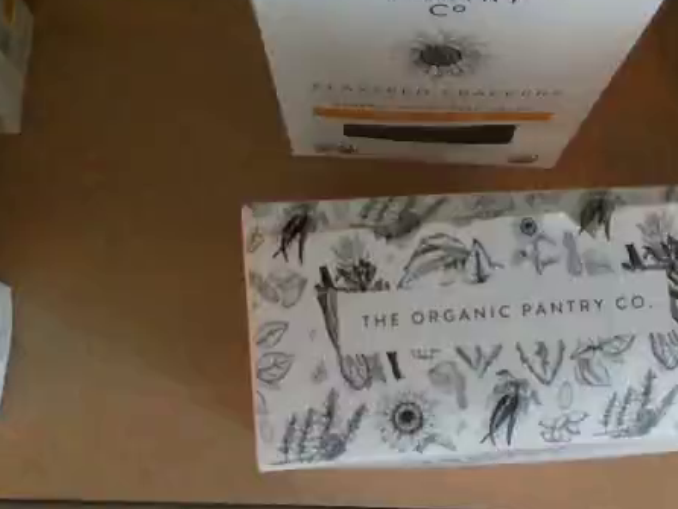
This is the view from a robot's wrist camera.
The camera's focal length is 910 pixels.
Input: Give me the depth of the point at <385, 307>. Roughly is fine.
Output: 21cm
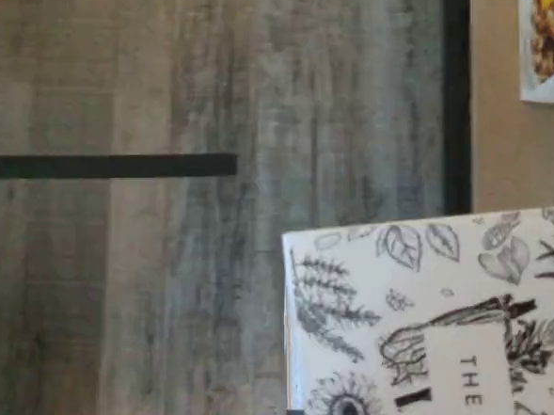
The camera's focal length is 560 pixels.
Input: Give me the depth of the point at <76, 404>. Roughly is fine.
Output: 44cm
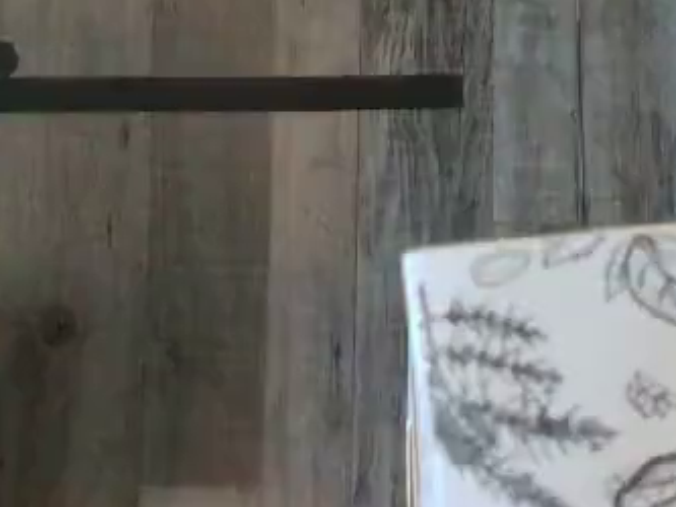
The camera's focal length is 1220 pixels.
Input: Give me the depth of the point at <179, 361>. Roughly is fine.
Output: 65cm
